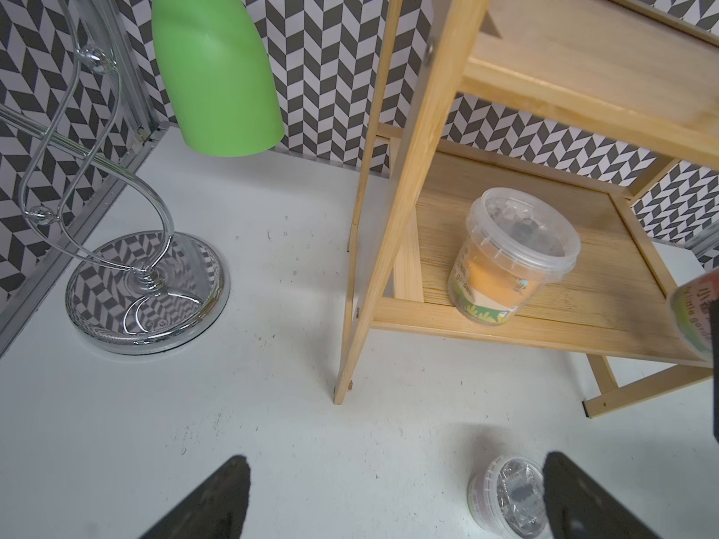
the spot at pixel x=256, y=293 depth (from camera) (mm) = 393
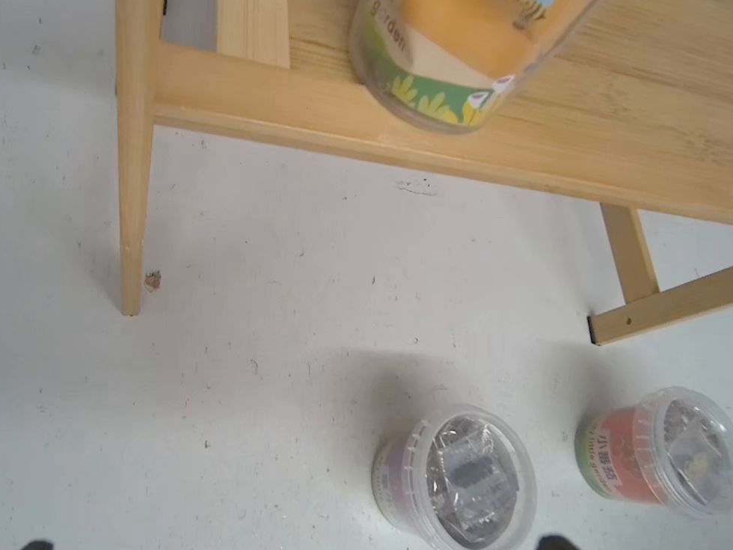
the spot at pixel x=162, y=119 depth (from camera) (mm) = 123
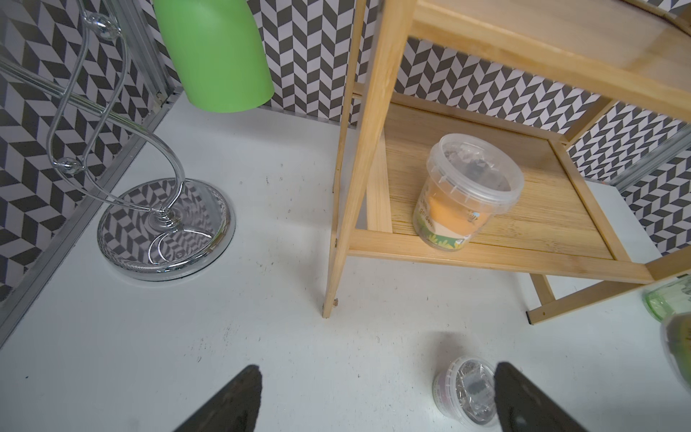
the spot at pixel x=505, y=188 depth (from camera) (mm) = 172
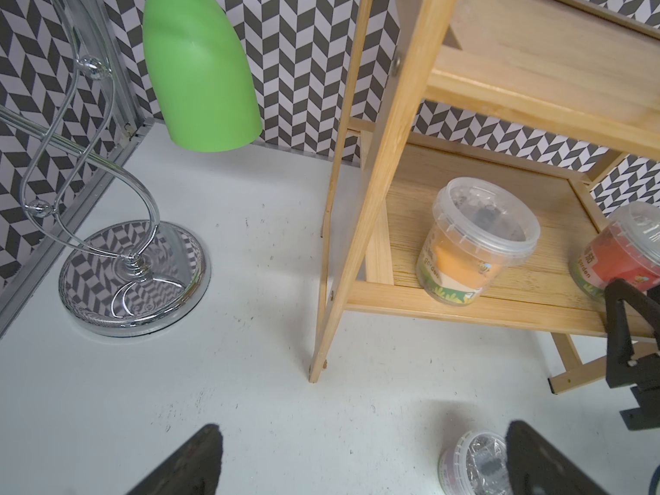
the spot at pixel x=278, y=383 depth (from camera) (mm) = 331
